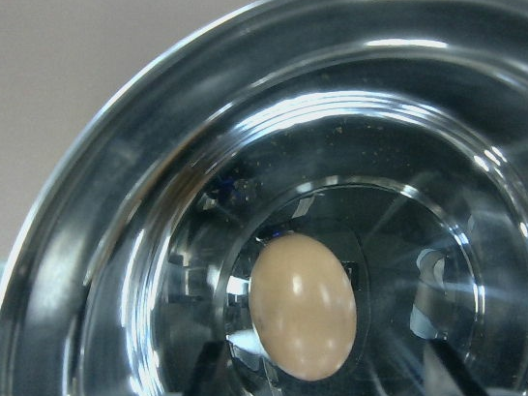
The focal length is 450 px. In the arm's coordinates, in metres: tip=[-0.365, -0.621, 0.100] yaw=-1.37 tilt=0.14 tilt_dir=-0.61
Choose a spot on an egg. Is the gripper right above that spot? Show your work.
Egg: at (302, 299)
Spot straight below the gripper: (316, 346)
Gap right in the image ≈ -0.006 m
Gap up in the image ≈ 0.017 m
Image right, in the arm's axes = (cos(yaw), sin(yaw)) = (cos(-1.37), sin(-1.37)) = (0.199, -0.980)
Image up, in the arm's axes = (-sin(yaw), cos(yaw)) = (0.980, 0.199)
Move = gap right · image right + gap up · image up = -0.006 · (0.199, -0.980) + 0.017 · (0.980, 0.199) = (0.015, 0.009) m
Target = tip + move = (-0.365, -0.621) + (0.015, 0.009) = (-0.350, -0.612) m
Length of the move = √(0.015² + 0.009²) = 0.017 m
Lined up (within 0.02 m)? 0.017 < 0.02, so yes
